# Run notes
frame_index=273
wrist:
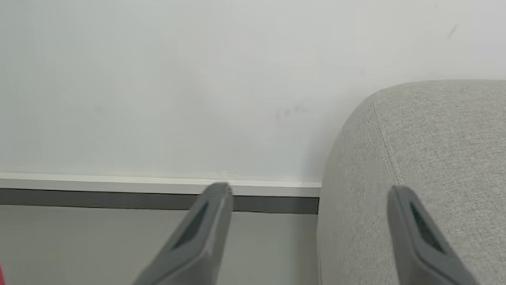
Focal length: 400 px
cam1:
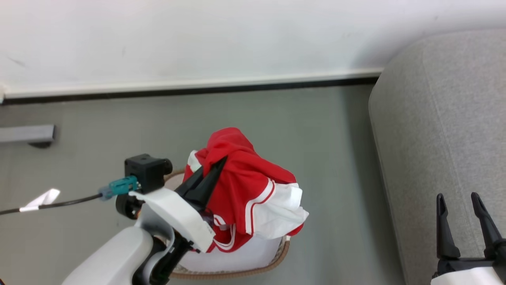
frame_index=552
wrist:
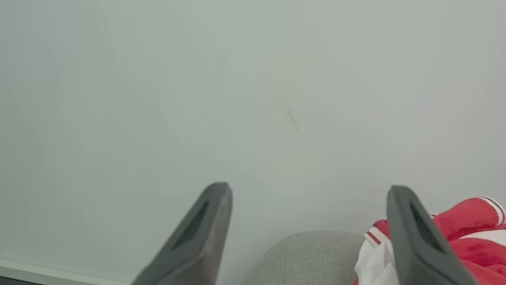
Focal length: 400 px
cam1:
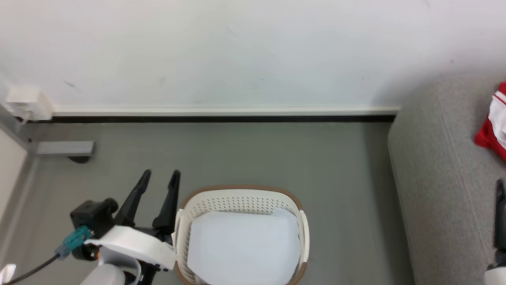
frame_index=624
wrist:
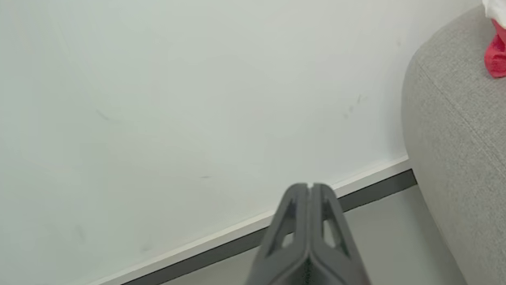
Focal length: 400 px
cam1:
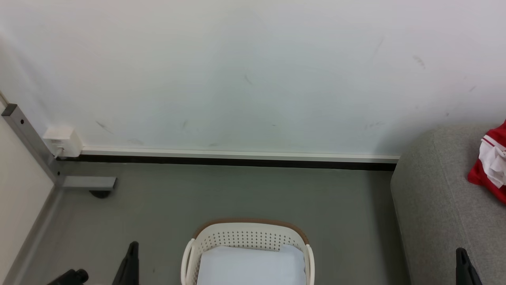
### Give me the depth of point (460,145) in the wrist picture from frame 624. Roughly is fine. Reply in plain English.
Looks like 32 centimetres.

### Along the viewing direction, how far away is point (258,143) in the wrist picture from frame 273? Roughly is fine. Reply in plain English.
About 67 centimetres.

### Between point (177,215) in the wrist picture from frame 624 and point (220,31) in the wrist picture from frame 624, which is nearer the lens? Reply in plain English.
The nearer one is point (220,31) in the wrist picture from frame 624.

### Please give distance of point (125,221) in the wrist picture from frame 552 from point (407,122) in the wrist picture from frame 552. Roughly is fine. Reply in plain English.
Best guess: 47 centimetres.

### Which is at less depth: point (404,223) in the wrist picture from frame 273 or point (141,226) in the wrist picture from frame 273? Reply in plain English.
It's point (404,223) in the wrist picture from frame 273.

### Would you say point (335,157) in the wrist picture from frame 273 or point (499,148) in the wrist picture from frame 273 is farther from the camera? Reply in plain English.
The more distant is point (335,157) in the wrist picture from frame 273.

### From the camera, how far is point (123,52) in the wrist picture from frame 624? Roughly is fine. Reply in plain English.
Somewhere near 63 centimetres.

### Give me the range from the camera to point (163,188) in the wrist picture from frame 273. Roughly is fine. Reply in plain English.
I'd estimate 72 centimetres.

